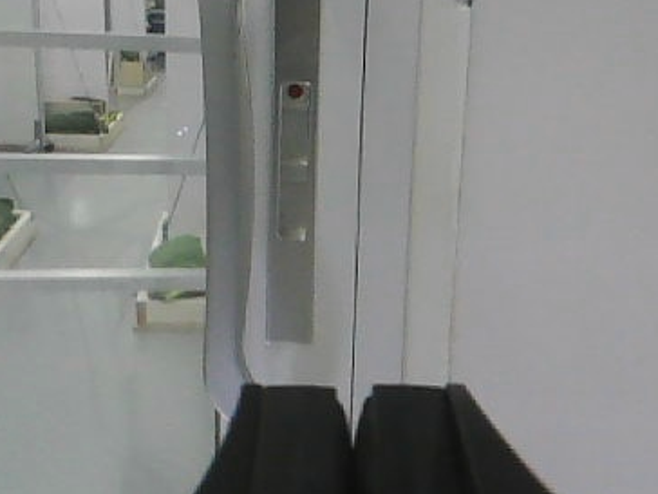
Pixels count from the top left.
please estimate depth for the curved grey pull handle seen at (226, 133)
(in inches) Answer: 18.2 inches
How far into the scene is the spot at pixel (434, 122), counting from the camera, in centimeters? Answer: 51.4 centimeters
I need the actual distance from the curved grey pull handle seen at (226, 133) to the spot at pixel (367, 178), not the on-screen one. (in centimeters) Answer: 9.2 centimeters
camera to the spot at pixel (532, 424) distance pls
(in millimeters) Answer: 582 millimeters
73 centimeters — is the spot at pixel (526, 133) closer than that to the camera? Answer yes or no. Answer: yes
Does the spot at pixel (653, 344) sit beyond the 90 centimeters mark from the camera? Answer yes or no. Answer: no
